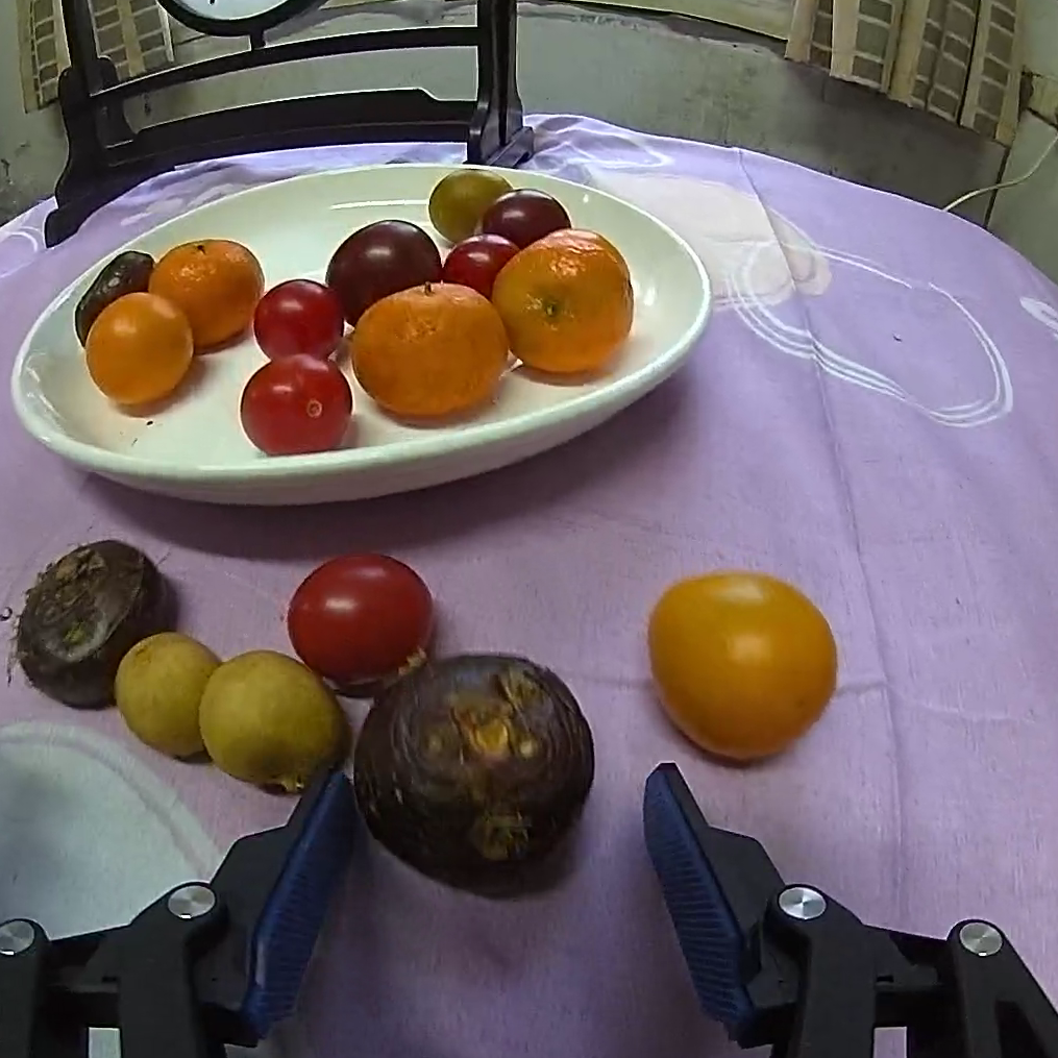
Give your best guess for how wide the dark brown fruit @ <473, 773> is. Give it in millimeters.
About 42 mm

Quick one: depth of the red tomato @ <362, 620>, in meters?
About 0.124 m

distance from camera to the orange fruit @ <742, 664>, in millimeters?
About 113 mm

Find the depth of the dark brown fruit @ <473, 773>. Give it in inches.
About 4.1 in

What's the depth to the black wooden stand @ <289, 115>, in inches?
About 13.2 in

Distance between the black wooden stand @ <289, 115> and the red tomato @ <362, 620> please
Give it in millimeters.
About 431 mm

